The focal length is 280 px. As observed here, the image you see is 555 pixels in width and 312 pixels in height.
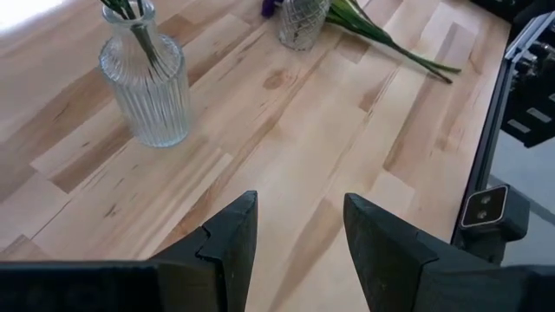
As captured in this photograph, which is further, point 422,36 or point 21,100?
point 422,36

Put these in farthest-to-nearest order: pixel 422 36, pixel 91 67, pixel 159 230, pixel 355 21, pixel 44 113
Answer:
pixel 422 36
pixel 355 21
pixel 91 67
pixel 44 113
pixel 159 230

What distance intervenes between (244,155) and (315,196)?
3.16 inches

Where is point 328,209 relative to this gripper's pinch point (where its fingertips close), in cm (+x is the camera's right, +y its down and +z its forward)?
(3.7, 3.0, 16.2)

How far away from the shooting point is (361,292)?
0.24 meters

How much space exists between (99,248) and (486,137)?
440mm

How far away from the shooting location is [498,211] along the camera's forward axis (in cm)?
25.0

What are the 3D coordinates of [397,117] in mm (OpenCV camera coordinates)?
(144, -50, 342)

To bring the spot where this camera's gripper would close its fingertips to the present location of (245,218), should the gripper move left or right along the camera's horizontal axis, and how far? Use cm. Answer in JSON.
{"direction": "left", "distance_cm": 2.0}

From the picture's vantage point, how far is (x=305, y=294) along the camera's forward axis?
9.19 inches

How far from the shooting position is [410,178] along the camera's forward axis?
306mm

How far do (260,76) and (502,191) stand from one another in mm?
271

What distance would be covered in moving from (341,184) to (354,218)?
0.646 feet

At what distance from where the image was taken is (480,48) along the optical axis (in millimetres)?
445

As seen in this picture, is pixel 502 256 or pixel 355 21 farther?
pixel 355 21

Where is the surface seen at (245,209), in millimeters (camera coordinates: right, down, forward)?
(-10, 16, 87)

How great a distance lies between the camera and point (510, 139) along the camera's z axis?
627 mm

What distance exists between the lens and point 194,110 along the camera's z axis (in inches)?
11.40

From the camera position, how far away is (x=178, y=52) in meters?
0.21

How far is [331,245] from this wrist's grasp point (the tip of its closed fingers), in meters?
0.16

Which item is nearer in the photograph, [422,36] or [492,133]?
[492,133]

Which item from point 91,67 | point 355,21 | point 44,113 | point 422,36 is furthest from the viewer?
point 422,36

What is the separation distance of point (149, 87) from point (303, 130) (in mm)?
161

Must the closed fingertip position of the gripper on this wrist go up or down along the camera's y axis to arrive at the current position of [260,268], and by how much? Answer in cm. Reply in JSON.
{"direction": "down", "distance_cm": 7.3}

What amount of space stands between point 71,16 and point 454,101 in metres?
0.48

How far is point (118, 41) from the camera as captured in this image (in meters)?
0.18

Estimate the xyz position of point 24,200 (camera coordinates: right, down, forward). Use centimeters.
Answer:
(-20.2, 3.4, 22.1)
